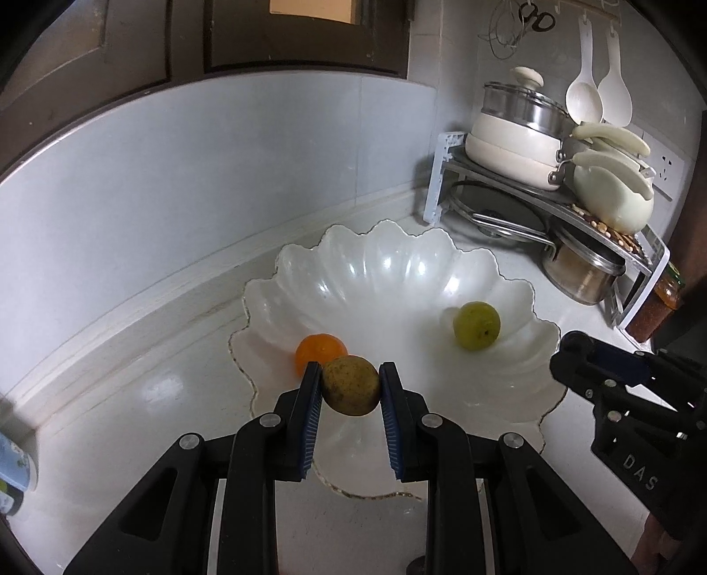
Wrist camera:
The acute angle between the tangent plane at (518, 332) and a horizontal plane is 54 deg.
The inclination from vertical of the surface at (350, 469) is 34 deg.
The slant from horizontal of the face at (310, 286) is 51 deg.
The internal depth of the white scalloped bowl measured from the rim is 2.4 inches.
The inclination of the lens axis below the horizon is 42 deg.
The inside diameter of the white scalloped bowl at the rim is 10.4 inches.
